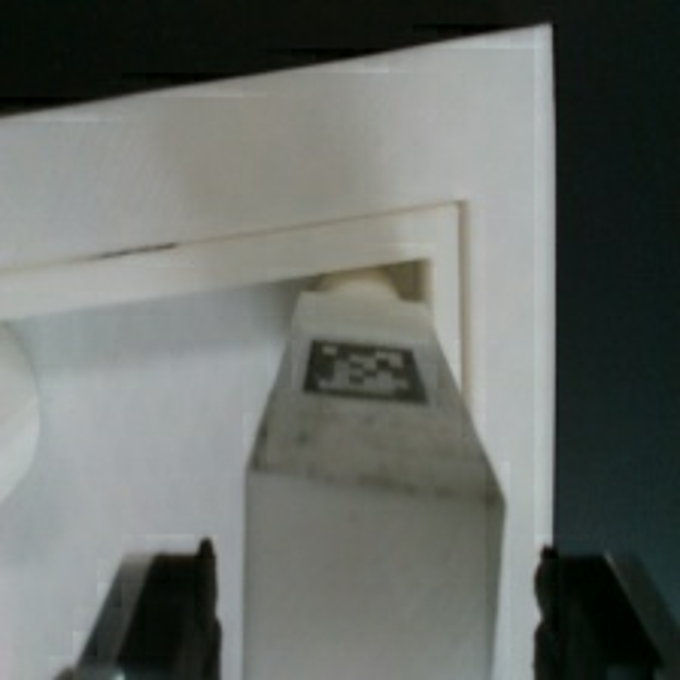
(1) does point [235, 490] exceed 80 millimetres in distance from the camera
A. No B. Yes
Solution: B. Yes
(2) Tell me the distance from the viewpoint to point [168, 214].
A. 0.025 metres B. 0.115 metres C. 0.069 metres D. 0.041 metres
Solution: B. 0.115 metres
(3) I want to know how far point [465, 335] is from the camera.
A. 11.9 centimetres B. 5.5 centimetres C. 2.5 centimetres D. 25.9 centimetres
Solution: A. 11.9 centimetres
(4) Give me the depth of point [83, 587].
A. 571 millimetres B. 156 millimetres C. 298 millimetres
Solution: B. 156 millimetres
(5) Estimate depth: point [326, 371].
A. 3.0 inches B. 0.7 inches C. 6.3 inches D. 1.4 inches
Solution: A. 3.0 inches
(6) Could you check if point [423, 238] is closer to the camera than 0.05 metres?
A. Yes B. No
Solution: B. No
